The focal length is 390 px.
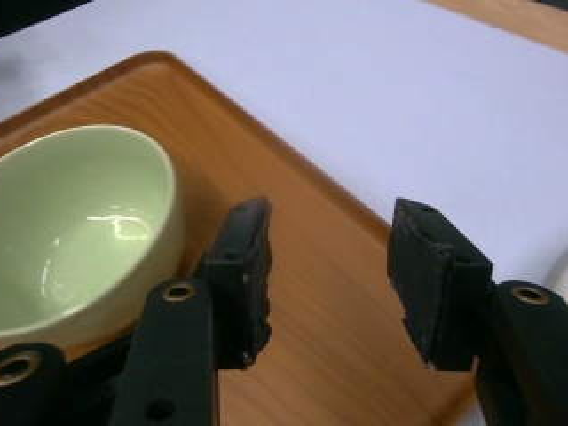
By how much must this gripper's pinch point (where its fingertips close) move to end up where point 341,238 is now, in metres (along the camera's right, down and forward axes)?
(0.023, 0.009, 0.116)

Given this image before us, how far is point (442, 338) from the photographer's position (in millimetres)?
76

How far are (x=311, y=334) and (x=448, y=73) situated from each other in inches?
9.44

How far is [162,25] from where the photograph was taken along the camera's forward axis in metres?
0.43

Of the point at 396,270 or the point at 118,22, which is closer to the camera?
the point at 396,270

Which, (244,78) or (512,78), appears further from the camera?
(244,78)

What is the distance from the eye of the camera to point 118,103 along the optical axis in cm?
34.2

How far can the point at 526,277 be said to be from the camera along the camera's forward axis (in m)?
0.20

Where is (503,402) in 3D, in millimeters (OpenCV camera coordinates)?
(36, 31, 63)

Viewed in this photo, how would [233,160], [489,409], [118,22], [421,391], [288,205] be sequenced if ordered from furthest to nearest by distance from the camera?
[118,22]
[233,160]
[288,205]
[421,391]
[489,409]

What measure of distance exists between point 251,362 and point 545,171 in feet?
0.80

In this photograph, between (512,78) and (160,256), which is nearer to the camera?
(160,256)

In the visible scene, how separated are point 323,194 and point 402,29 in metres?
0.21

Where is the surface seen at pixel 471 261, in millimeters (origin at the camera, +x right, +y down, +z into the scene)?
(36, 9, 72)

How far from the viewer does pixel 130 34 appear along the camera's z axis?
1.397 feet

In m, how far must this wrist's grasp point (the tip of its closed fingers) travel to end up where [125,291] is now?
0.10

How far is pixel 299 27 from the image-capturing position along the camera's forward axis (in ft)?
1.26

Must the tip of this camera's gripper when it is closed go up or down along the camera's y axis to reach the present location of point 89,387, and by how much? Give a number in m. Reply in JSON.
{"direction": "down", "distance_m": 0.022}

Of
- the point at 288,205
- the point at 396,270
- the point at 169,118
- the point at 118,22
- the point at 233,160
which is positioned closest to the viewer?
the point at 396,270

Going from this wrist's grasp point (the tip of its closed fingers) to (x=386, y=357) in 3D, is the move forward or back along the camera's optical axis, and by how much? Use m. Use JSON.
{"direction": "forward", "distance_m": 0.073}

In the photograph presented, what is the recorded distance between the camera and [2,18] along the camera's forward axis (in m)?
0.48

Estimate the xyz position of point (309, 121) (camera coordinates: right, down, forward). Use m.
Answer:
(0.020, -0.071, 0.298)

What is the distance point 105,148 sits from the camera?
227mm

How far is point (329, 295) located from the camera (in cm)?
20.9

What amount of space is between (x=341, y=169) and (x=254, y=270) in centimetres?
19.5

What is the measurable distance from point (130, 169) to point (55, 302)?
0.09 metres

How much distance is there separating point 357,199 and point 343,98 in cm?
11.2
